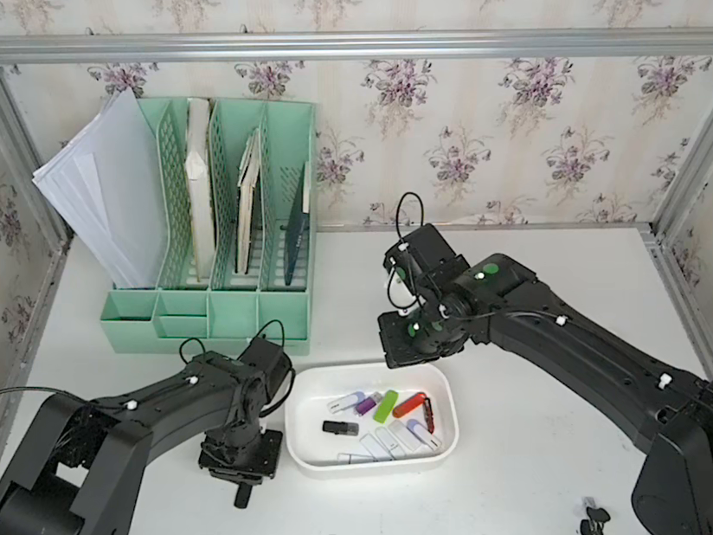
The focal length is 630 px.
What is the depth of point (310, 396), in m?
0.981
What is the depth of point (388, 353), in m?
0.764
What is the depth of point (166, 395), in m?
0.582
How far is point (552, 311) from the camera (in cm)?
57.8
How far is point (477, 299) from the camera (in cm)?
60.4
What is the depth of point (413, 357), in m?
0.771
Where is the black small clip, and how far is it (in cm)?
(590, 527), 86.1 cm
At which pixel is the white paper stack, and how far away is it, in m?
(123, 214), 0.994 m
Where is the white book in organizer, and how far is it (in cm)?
(202, 215), 101.1 cm
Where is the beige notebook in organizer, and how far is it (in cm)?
(247, 212), 103.4 cm
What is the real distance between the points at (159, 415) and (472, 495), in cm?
53.1
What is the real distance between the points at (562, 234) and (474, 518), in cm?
61.4
